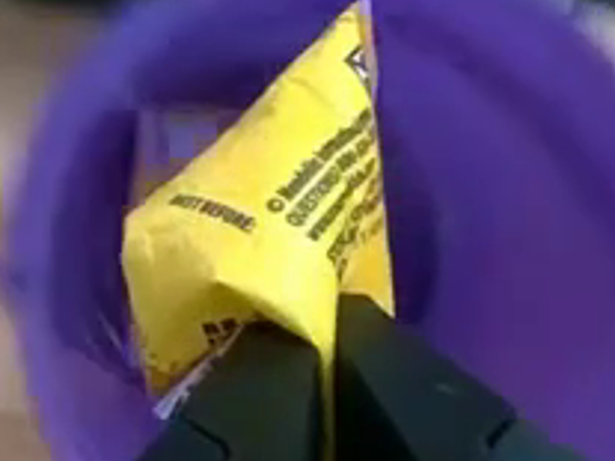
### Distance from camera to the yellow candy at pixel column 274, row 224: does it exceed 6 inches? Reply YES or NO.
NO

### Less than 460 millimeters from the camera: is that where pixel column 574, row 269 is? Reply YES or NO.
YES

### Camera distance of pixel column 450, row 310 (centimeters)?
Its depth is about 30.1 centimeters.

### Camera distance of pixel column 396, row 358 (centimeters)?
Around 8.8 centimeters.

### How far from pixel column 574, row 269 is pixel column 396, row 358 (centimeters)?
It comes to 17.0 centimeters.

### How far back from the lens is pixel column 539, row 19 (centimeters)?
It's about 21.5 centimeters away.

